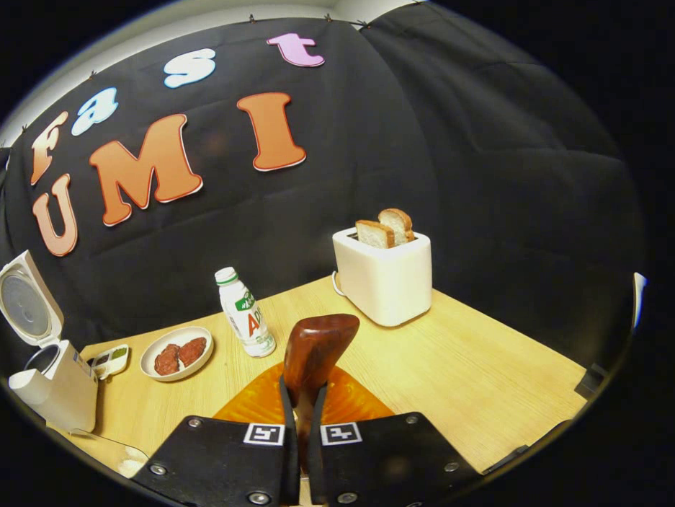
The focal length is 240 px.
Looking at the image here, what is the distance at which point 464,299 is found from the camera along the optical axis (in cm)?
79.7

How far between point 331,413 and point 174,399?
0.38 metres

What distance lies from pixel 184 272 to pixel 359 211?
572 millimetres

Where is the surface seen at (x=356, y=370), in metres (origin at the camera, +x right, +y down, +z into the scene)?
(0.035, 0.194, 0.299)

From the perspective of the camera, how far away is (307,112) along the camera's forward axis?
0.58m

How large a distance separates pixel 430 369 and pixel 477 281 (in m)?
0.60

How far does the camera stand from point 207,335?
16.24 inches

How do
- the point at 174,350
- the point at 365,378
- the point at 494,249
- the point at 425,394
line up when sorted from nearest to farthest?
the point at 425,394
the point at 365,378
the point at 174,350
the point at 494,249

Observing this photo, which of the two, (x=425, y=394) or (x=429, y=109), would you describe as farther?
(x=429, y=109)

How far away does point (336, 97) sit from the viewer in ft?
1.96

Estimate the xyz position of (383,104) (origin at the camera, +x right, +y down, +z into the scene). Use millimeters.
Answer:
(196, -610, 658)

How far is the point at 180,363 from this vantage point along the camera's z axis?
33.3 cm

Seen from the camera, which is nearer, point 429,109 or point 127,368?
point 127,368

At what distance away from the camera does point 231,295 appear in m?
0.32

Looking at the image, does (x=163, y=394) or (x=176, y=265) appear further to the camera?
(x=176, y=265)

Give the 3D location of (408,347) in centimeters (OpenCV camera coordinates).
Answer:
(11.7, 16.4, 32.4)

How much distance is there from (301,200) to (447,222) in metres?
0.53

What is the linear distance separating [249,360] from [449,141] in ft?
2.95

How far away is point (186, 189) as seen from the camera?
502 millimetres

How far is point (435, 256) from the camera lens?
34.07 inches

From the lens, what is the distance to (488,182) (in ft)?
1.90

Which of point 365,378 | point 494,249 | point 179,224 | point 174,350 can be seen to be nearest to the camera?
point 365,378

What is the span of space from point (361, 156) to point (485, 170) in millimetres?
411
